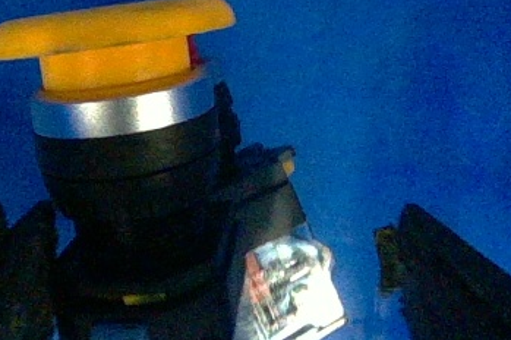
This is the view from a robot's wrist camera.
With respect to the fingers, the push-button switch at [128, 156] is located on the left.
